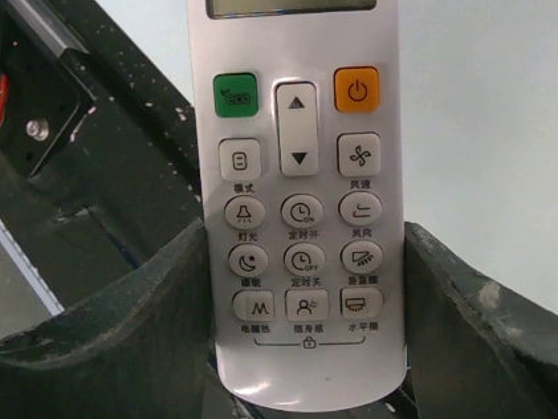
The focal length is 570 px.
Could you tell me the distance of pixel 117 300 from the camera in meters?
0.096

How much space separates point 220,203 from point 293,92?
1.16 inches

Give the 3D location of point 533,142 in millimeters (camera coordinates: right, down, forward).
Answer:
(115, -30, 250)

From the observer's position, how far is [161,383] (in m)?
0.087

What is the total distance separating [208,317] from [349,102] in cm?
5.4

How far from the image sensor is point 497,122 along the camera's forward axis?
0.256 meters

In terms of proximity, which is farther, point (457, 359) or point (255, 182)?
point (255, 182)

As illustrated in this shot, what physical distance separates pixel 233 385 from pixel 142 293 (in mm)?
52

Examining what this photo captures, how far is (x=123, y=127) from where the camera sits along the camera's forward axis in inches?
13.61

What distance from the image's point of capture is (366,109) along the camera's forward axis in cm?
12.0

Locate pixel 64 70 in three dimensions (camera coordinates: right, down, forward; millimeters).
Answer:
(-135, -88, 361)

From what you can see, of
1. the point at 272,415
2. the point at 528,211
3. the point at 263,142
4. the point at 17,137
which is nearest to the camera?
the point at 263,142

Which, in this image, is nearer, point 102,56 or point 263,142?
point 263,142

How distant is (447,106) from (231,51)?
0.568 feet

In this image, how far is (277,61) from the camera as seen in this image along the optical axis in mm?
119

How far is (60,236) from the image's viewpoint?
0.366m

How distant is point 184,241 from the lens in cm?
12.7

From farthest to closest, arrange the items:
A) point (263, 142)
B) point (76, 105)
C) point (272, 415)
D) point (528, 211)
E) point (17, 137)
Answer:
point (17, 137)
point (76, 105)
point (272, 415)
point (528, 211)
point (263, 142)

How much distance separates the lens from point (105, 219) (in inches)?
13.83

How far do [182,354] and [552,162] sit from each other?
20.7cm

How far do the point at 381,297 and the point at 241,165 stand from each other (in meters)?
0.043

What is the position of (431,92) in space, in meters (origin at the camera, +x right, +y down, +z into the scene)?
(0.074, -0.057, 0.269)

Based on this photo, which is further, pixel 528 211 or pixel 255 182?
pixel 528 211
